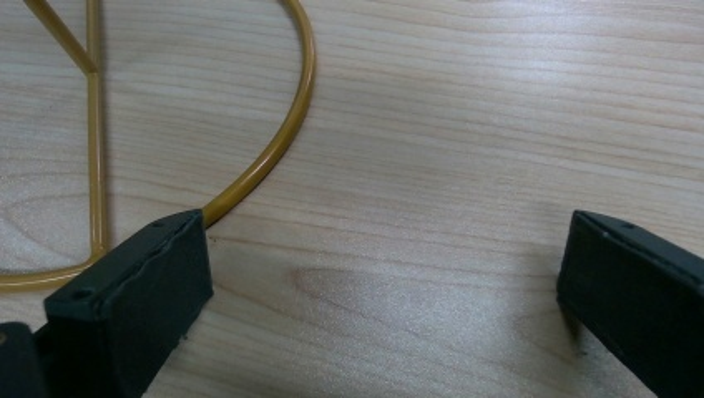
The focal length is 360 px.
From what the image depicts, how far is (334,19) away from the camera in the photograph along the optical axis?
173mm

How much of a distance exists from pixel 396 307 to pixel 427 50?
4.49 inches

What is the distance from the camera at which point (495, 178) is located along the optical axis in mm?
136

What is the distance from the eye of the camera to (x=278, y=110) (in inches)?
6.00

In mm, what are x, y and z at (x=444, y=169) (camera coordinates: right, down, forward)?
(35, -11, 138)

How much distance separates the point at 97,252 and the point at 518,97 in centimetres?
17.2

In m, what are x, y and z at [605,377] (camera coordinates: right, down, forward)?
(0.064, 0.045, 0.090)

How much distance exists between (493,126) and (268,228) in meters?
0.097

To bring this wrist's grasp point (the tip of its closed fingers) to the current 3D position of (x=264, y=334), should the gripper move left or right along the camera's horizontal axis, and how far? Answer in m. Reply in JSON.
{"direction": "left", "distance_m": 0.037}

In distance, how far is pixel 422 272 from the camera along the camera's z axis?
0.122 metres

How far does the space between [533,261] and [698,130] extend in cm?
9.0

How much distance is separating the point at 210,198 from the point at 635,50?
0.631 ft

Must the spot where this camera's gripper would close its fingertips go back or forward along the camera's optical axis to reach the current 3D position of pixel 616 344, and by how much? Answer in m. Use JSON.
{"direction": "back", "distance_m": 0.037}

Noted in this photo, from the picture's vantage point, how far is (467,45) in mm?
163

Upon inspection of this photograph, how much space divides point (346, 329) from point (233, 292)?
40mm

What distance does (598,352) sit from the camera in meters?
0.092

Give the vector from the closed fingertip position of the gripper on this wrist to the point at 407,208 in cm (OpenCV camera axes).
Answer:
(1.2, -0.3, 1.9)

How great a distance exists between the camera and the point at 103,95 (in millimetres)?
158

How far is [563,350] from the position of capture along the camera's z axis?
10.7 centimetres

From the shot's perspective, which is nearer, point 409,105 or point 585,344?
point 585,344

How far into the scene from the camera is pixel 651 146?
138 millimetres

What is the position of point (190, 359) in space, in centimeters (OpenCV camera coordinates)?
(-4.4, 4.4, 9.7)

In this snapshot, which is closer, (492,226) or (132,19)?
(492,226)

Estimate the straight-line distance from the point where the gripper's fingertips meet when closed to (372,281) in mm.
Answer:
23
